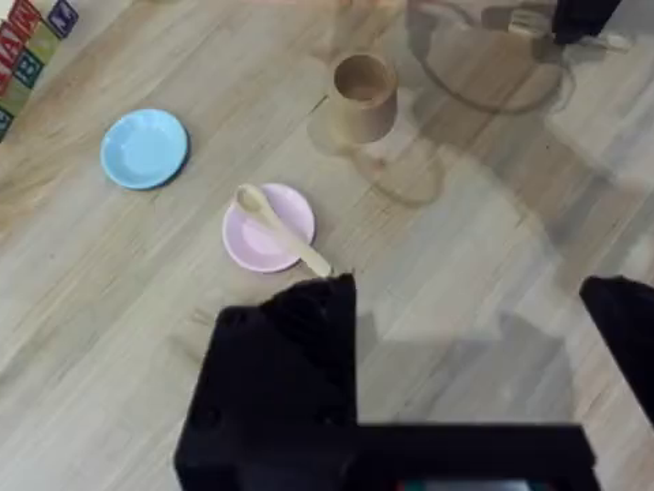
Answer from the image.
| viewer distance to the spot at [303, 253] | 41.2 cm. |
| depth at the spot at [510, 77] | 45.3 cm. |
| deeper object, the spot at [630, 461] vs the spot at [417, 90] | The spot at [417, 90]. |
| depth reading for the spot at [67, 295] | 44.3 cm. |
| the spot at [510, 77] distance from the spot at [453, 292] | 21.1 cm. |
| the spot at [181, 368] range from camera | 41.3 cm. |
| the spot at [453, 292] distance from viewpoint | 40.5 cm. |
